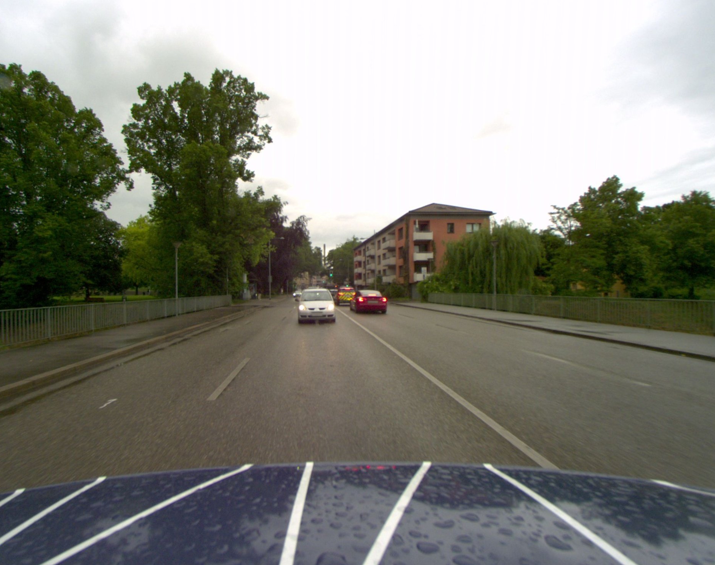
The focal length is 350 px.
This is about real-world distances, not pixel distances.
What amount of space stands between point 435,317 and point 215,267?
22290 millimetres

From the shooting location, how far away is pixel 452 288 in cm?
3484

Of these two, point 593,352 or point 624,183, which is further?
point 624,183

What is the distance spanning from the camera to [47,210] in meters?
25.2

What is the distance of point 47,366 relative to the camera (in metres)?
6.50

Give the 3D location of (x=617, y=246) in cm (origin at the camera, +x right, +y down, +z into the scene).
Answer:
(2608, -359, 3977)

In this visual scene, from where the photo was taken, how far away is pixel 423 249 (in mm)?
50132

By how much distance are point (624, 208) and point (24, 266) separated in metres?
55.8

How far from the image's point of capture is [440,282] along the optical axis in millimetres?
36016

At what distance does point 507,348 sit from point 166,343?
9991mm

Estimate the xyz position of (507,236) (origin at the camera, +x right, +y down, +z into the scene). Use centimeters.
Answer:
(1300, -408, 3315)

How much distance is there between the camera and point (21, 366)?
651 centimetres

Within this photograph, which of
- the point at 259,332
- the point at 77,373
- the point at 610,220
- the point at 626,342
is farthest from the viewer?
the point at 610,220

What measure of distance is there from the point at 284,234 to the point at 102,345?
47.6 m

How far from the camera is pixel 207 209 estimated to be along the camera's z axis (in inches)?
1122

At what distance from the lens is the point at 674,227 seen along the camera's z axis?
43875mm

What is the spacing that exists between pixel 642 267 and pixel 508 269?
14.5 meters

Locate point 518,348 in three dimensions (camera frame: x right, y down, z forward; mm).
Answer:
(4150, 1774, 9878)

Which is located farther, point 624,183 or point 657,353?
point 624,183

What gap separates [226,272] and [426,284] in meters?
19.7

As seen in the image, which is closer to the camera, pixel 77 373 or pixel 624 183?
pixel 77 373

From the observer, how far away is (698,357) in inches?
347

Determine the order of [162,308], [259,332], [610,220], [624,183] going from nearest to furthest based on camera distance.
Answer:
1. [259,332]
2. [162,308]
3. [610,220]
4. [624,183]
